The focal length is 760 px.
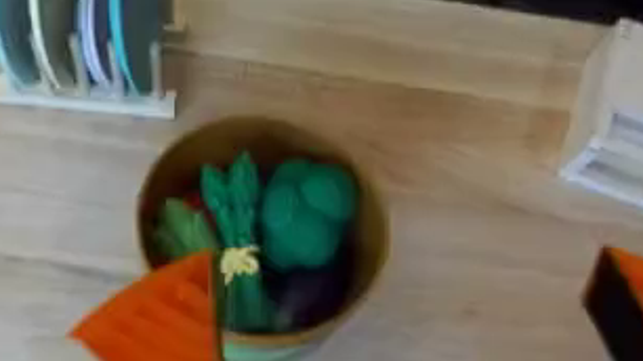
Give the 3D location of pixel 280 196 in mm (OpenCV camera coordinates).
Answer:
(-23, 9, 429)

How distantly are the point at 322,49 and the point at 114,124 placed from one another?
170 millimetres

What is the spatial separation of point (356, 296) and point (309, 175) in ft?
0.24

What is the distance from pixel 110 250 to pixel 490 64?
0.33 m

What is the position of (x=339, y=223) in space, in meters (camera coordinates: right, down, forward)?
(0.009, 0.024, 0.431)

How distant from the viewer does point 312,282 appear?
0.45 metres

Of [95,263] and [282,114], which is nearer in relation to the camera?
[95,263]

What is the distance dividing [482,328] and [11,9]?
36.1cm

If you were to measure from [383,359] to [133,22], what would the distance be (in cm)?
26.6

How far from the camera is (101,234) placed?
499mm

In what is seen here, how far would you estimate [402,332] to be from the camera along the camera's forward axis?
0.51m

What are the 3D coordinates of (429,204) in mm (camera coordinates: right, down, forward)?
(75, 18, 553)

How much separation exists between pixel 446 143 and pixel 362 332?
0.16 metres

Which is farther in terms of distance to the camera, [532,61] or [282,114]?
[532,61]

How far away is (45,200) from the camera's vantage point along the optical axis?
503 millimetres

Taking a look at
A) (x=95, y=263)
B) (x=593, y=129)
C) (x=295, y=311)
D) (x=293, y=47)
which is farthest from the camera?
(x=293, y=47)

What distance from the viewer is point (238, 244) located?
1.428ft

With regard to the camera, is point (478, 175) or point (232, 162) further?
point (478, 175)

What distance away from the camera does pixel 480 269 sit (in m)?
0.54

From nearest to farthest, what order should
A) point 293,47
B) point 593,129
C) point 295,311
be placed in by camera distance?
point 295,311, point 593,129, point 293,47

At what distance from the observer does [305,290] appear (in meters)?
0.45

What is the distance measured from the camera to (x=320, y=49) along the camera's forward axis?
600 millimetres

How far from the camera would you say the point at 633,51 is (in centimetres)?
57.6
